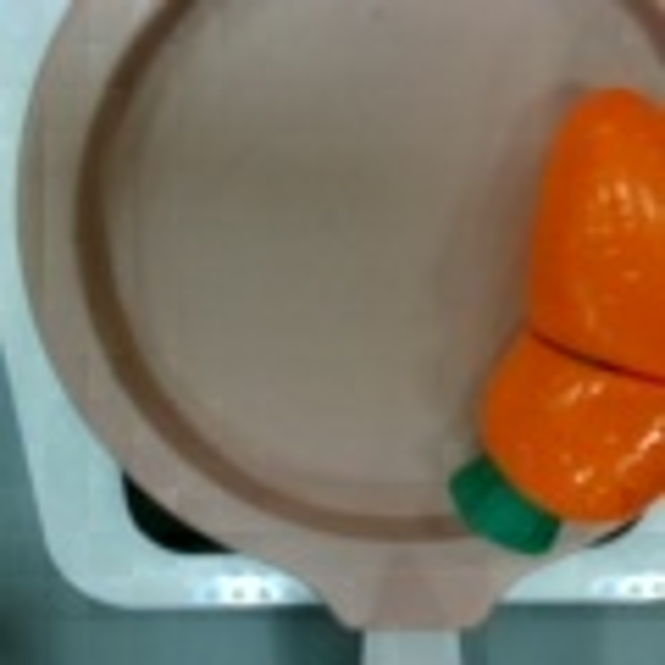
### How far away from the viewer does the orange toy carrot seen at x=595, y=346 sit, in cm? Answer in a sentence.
The orange toy carrot seen at x=595, y=346 appears at a camera distance of 12.5 centimeters.

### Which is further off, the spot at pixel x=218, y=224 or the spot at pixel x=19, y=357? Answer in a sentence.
Of the two, the spot at pixel x=218, y=224 and the spot at pixel x=19, y=357, the farther is the spot at pixel x=19, y=357.

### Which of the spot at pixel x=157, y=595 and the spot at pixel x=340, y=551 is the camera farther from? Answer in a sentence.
As for the spot at pixel x=157, y=595 and the spot at pixel x=340, y=551, the farther away is the spot at pixel x=157, y=595.

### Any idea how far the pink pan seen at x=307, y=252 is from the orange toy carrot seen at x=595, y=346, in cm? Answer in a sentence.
distance from the pink pan seen at x=307, y=252 to the orange toy carrot seen at x=595, y=346 is roughly 5.6 centimeters

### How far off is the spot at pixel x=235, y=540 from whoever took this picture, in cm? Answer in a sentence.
Relative to the camera, the spot at pixel x=235, y=540 sits at a depth of 16.4 centimeters.

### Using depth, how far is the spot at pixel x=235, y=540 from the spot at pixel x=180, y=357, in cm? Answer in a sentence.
distance from the spot at pixel x=235, y=540 to the spot at pixel x=180, y=357 is roughly 3.7 centimeters

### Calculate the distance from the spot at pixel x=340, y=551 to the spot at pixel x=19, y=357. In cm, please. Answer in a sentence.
The spot at pixel x=19, y=357 lies at a distance from the spot at pixel x=340, y=551 of about 8.2 centimeters.

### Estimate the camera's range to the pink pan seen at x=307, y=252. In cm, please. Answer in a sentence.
The camera sees the pink pan seen at x=307, y=252 at a depth of 15.4 centimeters.

